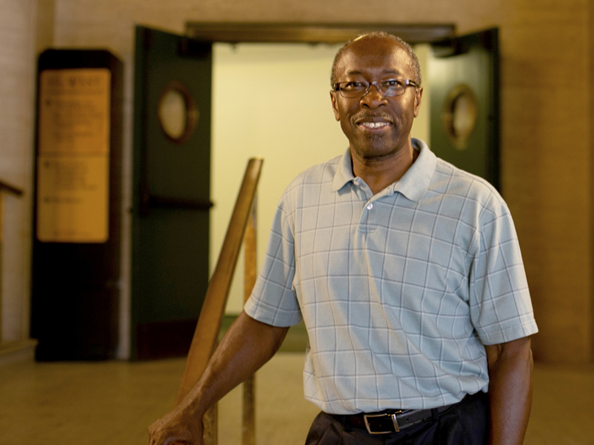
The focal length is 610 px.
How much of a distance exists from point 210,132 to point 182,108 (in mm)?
274

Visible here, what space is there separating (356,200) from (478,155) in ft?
10.5

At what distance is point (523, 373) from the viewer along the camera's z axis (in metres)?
1.09

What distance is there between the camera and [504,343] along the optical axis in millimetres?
1117

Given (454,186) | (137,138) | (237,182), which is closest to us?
(454,186)

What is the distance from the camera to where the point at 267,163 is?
7394mm

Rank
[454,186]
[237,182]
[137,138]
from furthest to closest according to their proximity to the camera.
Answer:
[237,182] > [137,138] > [454,186]

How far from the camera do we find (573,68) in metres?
4.34

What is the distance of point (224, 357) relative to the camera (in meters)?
1.28

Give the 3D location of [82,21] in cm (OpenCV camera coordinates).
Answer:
(-161, -151, 457)

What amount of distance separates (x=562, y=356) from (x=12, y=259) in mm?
3911

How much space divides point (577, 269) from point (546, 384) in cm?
110

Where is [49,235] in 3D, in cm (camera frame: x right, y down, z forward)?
(-177, 9, 435)

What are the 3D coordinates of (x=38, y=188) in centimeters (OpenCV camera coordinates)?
(-186, -25, 440)

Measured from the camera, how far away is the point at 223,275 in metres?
1.61

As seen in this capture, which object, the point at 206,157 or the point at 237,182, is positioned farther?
the point at 237,182

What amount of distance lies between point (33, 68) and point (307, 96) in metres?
3.71

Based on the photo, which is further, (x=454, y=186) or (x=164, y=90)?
(x=164, y=90)

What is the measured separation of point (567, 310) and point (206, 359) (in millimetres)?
3626

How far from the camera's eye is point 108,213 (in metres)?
4.40

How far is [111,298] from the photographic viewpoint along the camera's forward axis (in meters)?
4.36

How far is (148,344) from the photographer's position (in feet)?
13.9
